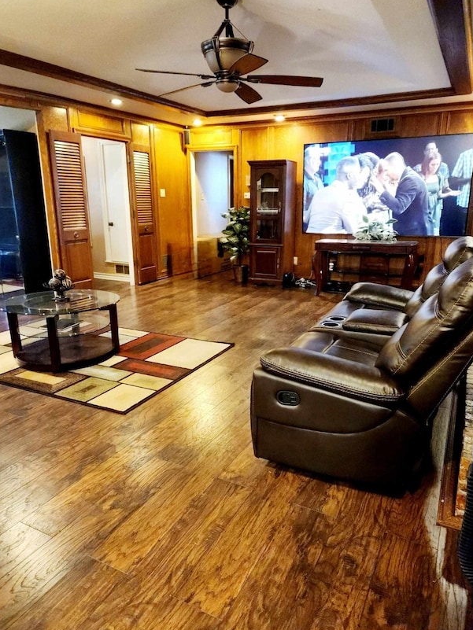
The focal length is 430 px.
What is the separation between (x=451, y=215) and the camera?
571 cm

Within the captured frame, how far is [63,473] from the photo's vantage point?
213cm

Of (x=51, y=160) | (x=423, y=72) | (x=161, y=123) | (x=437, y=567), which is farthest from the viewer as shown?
(x=161, y=123)

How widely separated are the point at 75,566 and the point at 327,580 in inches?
35.8

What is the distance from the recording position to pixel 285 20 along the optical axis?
3.17 m

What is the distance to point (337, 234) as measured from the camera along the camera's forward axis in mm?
6520

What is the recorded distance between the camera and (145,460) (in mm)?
2230

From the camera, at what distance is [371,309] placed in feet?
10.8

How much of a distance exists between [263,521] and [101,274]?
247 inches

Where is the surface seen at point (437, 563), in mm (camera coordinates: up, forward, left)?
(-909, 1580, -734)

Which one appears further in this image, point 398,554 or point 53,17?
point 53,17

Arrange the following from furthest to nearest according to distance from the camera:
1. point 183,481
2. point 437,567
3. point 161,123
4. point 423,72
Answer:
point 161,123 → point 423,72 → point 183,481 → point 437,567

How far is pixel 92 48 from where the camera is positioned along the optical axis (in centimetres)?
369

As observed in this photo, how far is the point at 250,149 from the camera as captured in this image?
22.6ft

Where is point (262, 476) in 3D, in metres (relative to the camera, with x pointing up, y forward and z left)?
(-0.78, 2.10, -0.13)

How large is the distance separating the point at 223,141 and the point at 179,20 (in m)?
3.89

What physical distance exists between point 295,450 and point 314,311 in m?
3.28

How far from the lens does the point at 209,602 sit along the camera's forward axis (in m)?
1.44

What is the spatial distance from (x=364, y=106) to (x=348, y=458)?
206 inches

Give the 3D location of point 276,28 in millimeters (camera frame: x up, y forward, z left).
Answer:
(2235, 3363, -313)

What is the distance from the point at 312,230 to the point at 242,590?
575cm

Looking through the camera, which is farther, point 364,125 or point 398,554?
point 364,125
